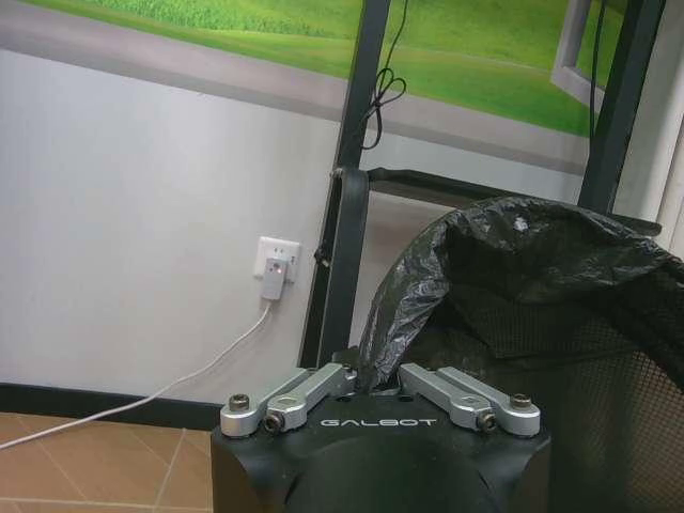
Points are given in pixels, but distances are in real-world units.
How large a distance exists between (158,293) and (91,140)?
31.7cm

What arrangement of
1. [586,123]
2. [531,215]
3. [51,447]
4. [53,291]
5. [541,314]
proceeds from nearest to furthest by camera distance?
[531,215] → [541,314] → [51,447] → [53,291] → [586,123]

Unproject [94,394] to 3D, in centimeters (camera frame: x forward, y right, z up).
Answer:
(85.4, -51.2, -27.2)

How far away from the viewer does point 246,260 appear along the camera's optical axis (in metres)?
0.87

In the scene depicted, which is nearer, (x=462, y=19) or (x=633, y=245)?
(x=633, y=245)

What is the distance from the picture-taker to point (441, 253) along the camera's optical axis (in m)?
0.20

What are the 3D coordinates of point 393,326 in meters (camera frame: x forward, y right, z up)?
(0.187, 0.022, -0.029)

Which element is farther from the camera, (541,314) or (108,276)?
(108,276)

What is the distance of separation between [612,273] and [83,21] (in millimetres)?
927

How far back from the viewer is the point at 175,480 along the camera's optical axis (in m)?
0.73

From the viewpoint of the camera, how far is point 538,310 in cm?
26.5

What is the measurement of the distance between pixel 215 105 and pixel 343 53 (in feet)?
0.90

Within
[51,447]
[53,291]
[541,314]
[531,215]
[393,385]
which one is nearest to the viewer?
[393,385]

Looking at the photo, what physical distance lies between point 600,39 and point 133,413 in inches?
50.38

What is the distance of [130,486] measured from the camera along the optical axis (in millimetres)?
701

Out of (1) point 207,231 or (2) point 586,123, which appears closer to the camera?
(1) point 207,231

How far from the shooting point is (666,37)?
0.86 metres

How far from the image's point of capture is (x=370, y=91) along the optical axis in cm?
71.6

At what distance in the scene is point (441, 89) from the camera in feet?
2.87

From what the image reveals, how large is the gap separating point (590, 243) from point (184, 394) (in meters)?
0.86

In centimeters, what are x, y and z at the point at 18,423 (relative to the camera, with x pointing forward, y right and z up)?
(79.9, -62.5, -31.0)

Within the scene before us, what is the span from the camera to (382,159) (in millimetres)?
879

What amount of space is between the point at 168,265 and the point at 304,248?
10.84 inches
